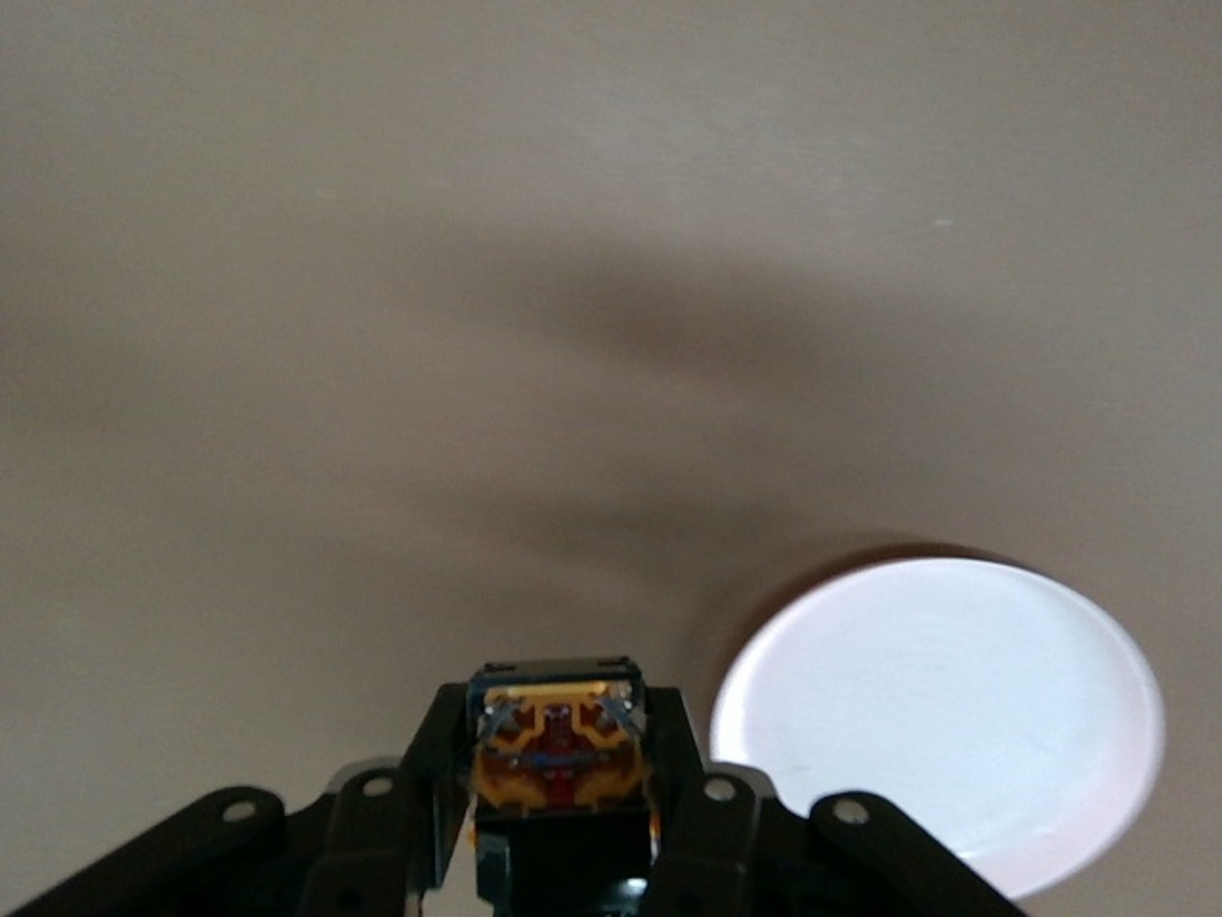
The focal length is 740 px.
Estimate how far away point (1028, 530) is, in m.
0.307
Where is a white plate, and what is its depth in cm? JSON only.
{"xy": [969, 692], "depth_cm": 32.9}
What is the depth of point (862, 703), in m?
0.337
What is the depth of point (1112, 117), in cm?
25.7
